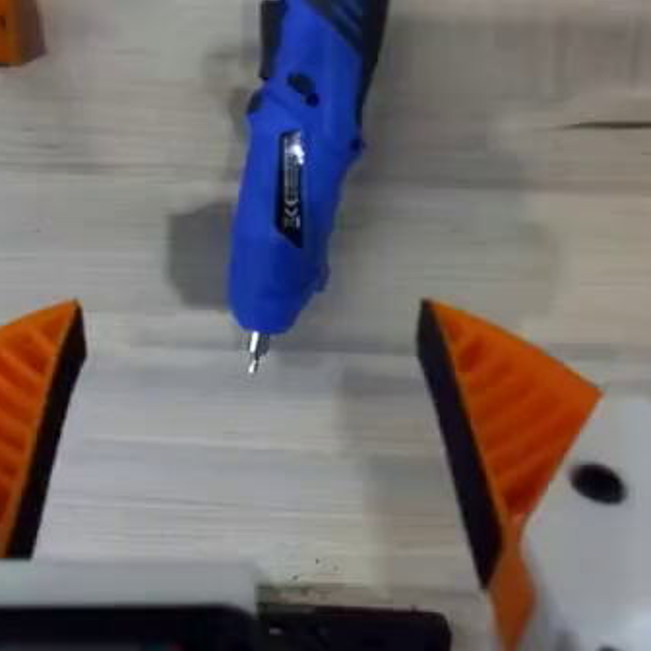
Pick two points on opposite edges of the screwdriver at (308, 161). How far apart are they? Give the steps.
True size: about 4.5 cm
Edges: (249, 154), (349, 167)
Apparent size = sqrt((349 - 249)^2 + (167 - 154)^2) = 101 px
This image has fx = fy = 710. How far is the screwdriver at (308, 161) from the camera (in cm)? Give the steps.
Distance = focal length * true size / apparent size = 710 * 4.5 / 101 = 31.6 cm
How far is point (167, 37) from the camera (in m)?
0.340
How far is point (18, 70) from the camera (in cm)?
34.7
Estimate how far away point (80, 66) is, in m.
0.345
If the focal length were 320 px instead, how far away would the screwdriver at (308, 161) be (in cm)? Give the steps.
Distance = focal length * true size / apparent size = 320 * 4.5 / 101 = 14.3 cm
